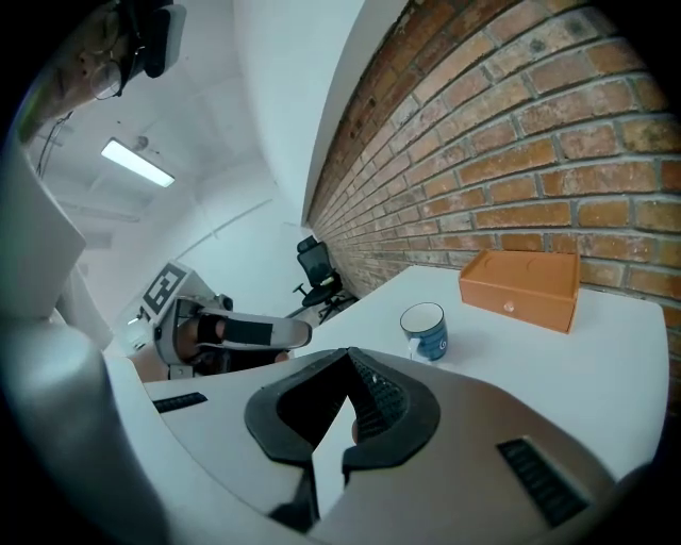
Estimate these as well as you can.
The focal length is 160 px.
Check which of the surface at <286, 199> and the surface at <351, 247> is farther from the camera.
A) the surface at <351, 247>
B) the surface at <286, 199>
B

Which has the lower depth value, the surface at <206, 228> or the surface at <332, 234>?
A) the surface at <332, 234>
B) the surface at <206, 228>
A

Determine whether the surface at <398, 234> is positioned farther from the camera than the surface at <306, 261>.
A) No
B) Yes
A

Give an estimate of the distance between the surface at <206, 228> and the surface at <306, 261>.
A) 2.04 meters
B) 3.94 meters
A

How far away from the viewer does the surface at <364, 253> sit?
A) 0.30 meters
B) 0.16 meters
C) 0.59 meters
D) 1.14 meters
D

